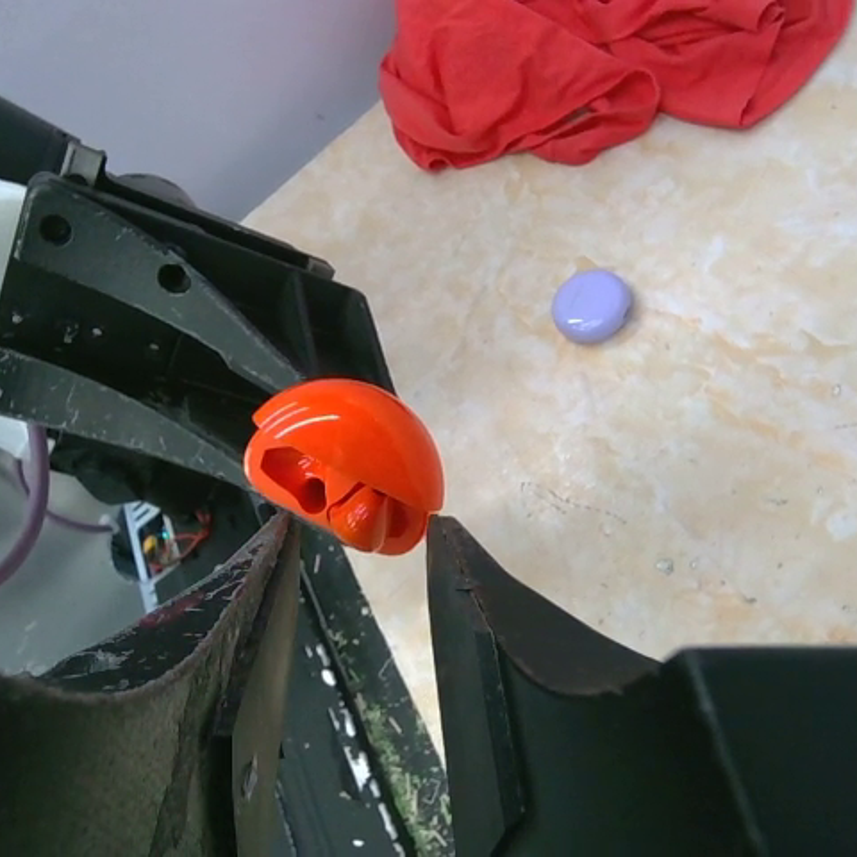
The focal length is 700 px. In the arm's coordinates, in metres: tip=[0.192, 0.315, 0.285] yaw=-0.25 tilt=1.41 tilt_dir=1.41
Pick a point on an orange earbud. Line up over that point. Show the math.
Orange earbud: at (338, 454)
Where the gripper would land: (614, 705)
Offset right in the picture ~ -0.003 m
Offset up in the picture ~ 0.015 m
Picture right, in the arm's axes = (cos(yaw), sin(yaw)) = (cos(-0.25), sin(-0.25)) = (0.969, -0.247)
Picture up, in the arm's axes = (-sin(yaw), cos(yaw)) = (0.247, 0.969)
Move = offset right * picture right + offset up * picture up = -0.003 * (0.969, -0.247) + 0.015 * (0.247, 0.969) = (0.001, 0.015) m
Target = tip + move = (0.192, 0.315) + (0.001, 0.015) = (0.193, 0.330) m
Length of the move = sqrt(0.001**2 + 0.015**2) = 0.015 m
Lined up before moving (within 0.02 m)? 0.015 < 0.02, so yes
